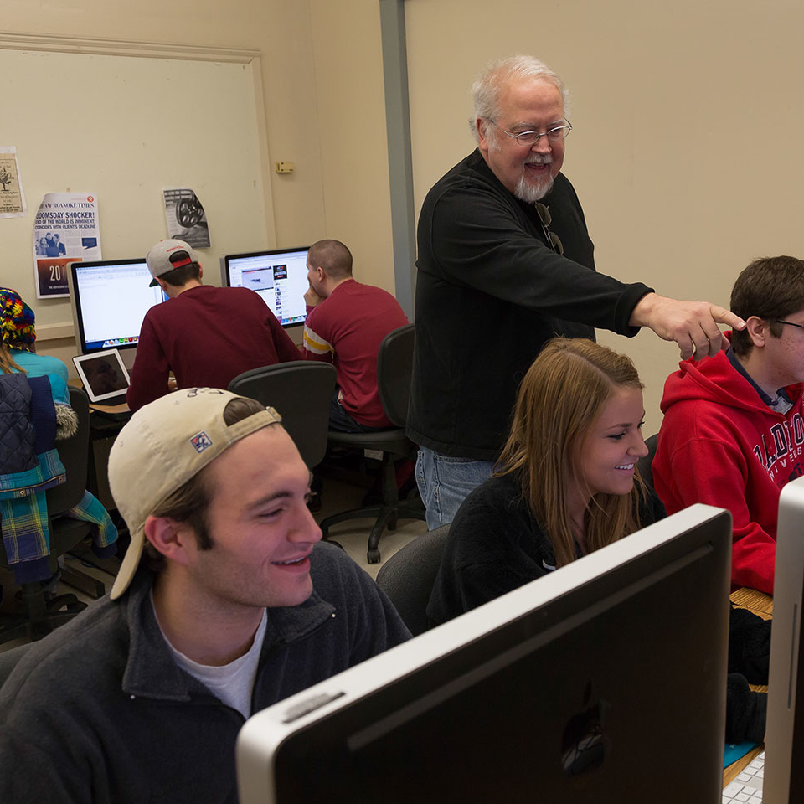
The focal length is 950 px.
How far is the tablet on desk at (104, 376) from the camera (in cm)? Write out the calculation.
Endpoints: (82, 381), (126, 371)
True size ~ 18.0 cm
Apparent size = sqrt((126 - 82)**2 + (381 - 371)**2) = 45 px
Depth = focal length * true size / apparent size = 950 * 18.0 / 45 = 380.0 cm
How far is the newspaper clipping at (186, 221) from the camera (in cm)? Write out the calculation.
Endpoints: (184, 188), (193, 247)
True size ~ 27.1 cm
Apparent size = sqrt((193 - 184)**2 + (247 - 188)**2) = 60 px
Depth = focal length * true size / apparent size = 950 * 27.1 / 60 = 429.1 cm
